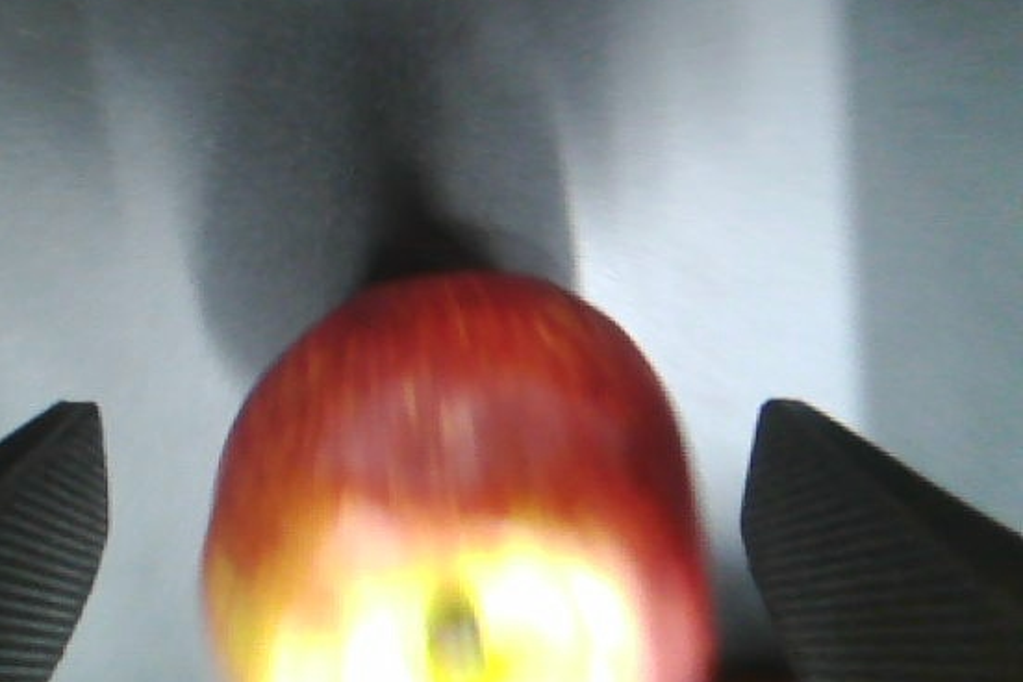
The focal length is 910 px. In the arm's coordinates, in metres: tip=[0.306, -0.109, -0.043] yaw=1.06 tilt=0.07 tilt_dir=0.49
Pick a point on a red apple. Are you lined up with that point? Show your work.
Red apple: at (456, 527)
Going straight down, the gripper lands at: (444, 471)
Error right in the image: about 0.000 m
Error up in the image: about 0.006 m (as if seen from straight overhead; perspective puts the point's pixel below the landing spot)
Image right, in the arm's axes = (cos(yaw), sin(yaw)) = (cos(1.06), sin(1.06)) = (0.489, 0.872)
Image up, in the arm's axes = (-sin(yaw), cos(yaw)) = (-0.872, 0.489)
Move = error right * image right + error up * image up = 0.000 * (0.489, 0.872) + 0.006 * (-0.872, 0.489) = (-0.005, 0.003) m
Target = tip + move = (0.306, -0.109) + (-0.005, 0.003) = (0.301, -0.106) m
Length of the move = sqrt((-0.005)^2 + 0.003^2) = 0.006 m
Lined up (within 0.02 m)? 0.006 < 0.02, so yes
